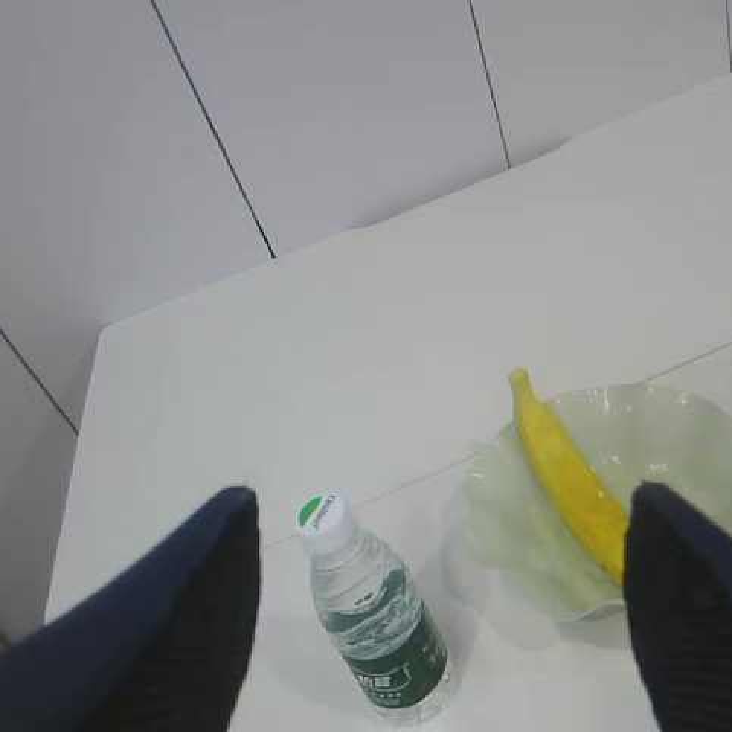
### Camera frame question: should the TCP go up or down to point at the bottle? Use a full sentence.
In image space, the end effector points at the bottle after moving down.

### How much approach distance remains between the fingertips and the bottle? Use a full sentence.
To be level with the bottle, the gripper must still advance 0.241 metres.

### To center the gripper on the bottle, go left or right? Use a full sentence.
From the hand's current position, the bottle is to the left.

